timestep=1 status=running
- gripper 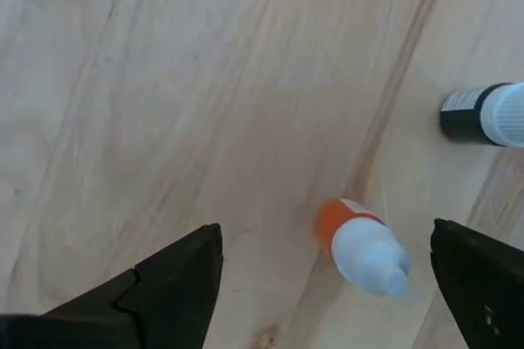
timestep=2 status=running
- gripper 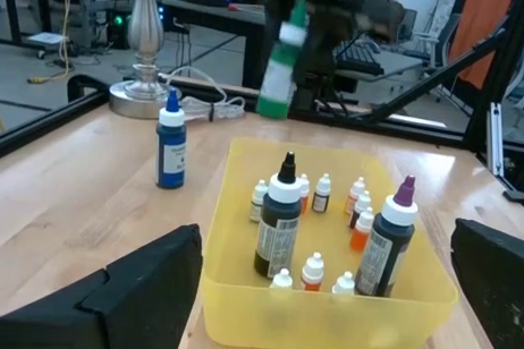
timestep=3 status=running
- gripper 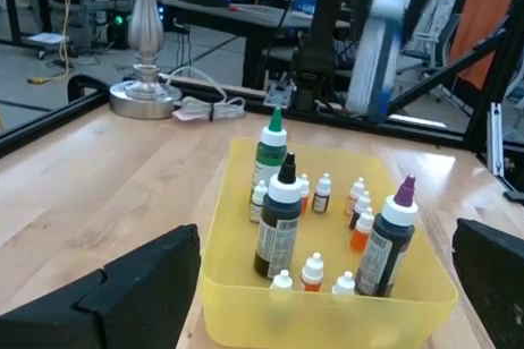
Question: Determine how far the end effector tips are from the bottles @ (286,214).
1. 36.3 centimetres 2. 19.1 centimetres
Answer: 2

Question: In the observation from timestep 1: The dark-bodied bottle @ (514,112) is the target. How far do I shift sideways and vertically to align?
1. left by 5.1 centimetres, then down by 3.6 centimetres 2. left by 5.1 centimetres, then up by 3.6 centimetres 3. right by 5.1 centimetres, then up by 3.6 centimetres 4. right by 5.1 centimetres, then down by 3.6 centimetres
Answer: 3

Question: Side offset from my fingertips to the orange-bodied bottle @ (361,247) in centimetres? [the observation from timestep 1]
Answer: right by 0.9 centimetres

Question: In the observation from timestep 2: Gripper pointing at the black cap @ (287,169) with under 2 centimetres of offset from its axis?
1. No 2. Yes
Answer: 1

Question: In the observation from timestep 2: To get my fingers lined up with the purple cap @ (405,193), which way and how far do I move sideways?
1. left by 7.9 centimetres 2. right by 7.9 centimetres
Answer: 2

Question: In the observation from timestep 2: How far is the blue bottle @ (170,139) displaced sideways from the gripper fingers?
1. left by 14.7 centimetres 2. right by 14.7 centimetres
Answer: 1

